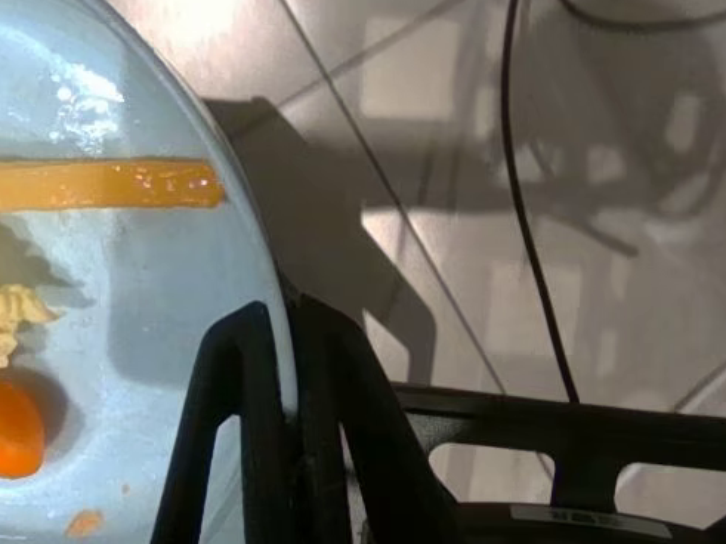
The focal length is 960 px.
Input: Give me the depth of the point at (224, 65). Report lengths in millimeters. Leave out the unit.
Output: 761
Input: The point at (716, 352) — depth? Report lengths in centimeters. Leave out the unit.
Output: 81.2
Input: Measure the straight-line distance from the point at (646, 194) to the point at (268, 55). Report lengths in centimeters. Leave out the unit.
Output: 30.9
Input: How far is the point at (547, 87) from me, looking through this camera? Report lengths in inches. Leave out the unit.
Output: 30.0
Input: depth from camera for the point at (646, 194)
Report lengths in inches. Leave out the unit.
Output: 30.7
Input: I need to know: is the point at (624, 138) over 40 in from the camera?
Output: No
